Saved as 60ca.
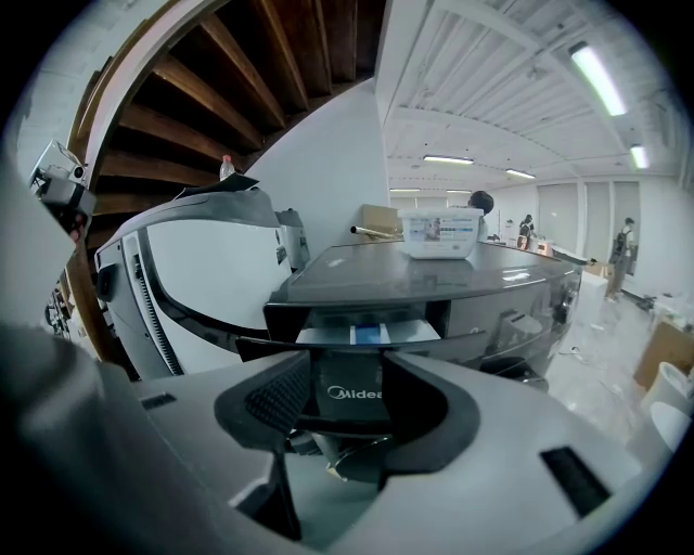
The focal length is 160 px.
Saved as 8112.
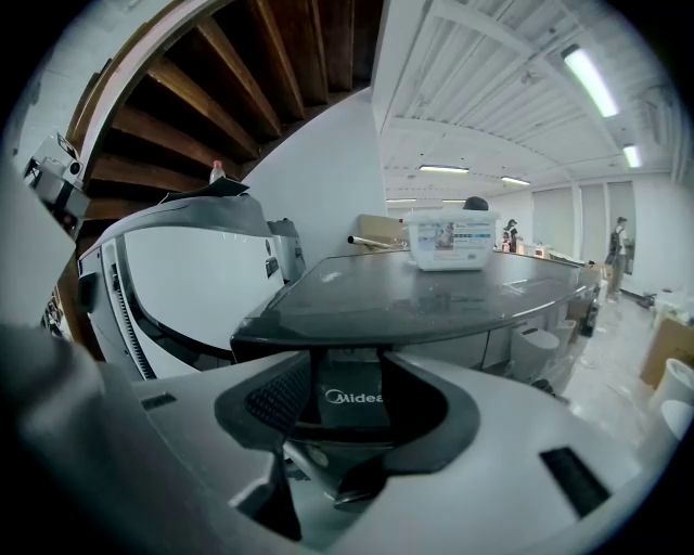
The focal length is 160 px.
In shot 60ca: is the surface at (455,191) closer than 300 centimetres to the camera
No.
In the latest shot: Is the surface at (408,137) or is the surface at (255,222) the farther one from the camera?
Farther: the surface at (408,137)
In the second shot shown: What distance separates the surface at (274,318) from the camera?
Around 14.5 centimetres.
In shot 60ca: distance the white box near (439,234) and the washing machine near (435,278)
About 12.7 centimetres.
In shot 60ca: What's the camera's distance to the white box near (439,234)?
Approximately 28.1 centimetres.
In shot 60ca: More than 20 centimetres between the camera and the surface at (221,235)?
Yes.
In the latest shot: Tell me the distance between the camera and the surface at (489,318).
It's roughly 10.0 centimetres from the lens.
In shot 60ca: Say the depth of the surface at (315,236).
About 153.0 centimetres from the camera.
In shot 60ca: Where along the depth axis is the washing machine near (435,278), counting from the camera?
Maybe 20.2 centimetres.
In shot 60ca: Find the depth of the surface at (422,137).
Depth: 233.6 centimetres.
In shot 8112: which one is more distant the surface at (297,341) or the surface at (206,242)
Looks like the surface at (206,242).
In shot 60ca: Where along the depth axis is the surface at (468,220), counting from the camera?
The depth is 25.4 centimetres.
